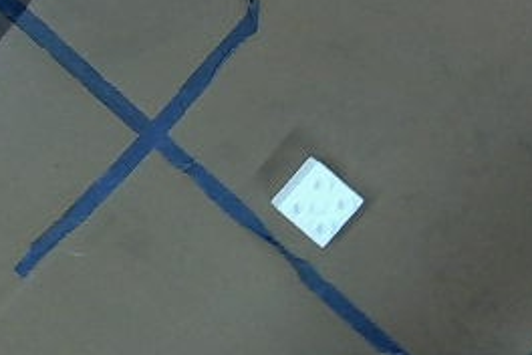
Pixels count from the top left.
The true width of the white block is 35 mm.
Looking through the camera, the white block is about 474 mm away.
